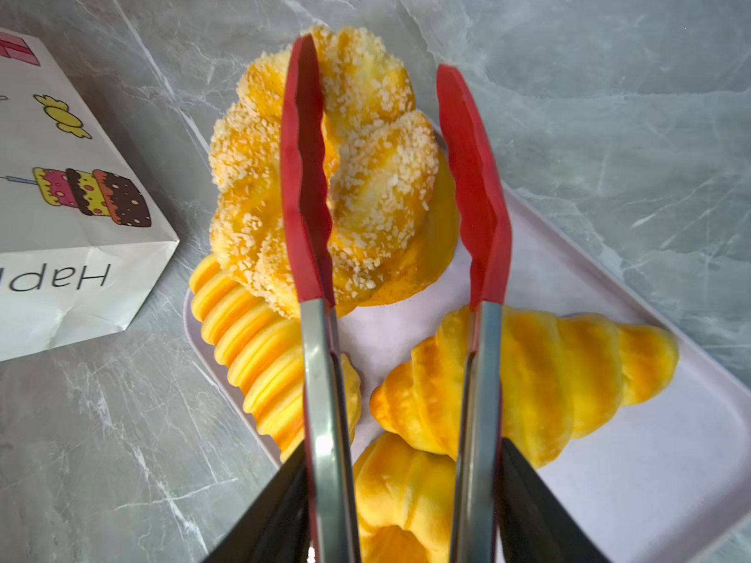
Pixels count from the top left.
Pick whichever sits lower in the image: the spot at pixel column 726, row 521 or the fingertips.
the spot at pixel column 726, row 521
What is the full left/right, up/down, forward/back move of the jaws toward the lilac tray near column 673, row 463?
right: 5.2 inches, down: 2.4 inches and forward: 1.6 inches
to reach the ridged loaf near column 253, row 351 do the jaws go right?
no
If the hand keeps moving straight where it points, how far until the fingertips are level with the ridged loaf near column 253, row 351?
3.2 inches
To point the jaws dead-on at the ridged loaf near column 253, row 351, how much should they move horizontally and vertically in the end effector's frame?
left: 3.5 inches and down: 1.2 inches
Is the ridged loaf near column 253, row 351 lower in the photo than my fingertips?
no
